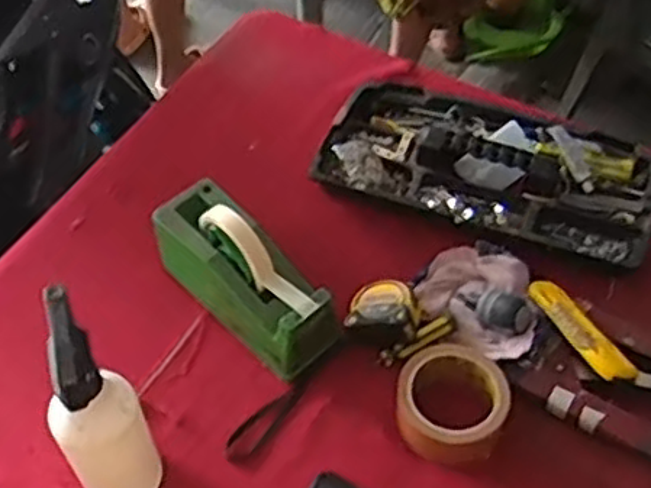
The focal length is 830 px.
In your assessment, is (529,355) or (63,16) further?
(63,16)

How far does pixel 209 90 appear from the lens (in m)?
1.025

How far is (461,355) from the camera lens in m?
0.785

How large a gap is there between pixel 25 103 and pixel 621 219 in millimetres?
824

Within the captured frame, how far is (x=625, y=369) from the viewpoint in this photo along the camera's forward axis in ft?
2.549

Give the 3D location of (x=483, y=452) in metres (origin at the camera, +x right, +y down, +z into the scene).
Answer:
(0.146, 0.192, 0.774)

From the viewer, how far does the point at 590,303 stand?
0.857 metres

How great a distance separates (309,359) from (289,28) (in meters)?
0.525

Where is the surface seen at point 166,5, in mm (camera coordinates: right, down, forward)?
(-376, -564, 1954)

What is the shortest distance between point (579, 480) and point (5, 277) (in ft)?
2.043

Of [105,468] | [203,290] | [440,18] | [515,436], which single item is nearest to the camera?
[105,468]

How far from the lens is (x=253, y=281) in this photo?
0.799m

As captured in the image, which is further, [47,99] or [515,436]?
[47,99]

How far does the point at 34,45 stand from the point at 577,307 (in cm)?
79.0

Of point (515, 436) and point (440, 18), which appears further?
point (440, 18)

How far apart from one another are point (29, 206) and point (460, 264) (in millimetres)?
692

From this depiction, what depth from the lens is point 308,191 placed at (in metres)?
1.003

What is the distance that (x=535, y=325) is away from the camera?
2.690ft

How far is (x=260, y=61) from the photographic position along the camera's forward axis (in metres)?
1.044

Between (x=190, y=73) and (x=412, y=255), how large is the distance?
36.4 centimetres

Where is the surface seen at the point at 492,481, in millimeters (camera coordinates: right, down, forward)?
(150, 214, 758)

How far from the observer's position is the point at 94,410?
2.090ft

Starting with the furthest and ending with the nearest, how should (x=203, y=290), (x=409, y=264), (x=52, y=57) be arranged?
(x=52, y=57) → (x=409, y=264) → (x=203, y=290)
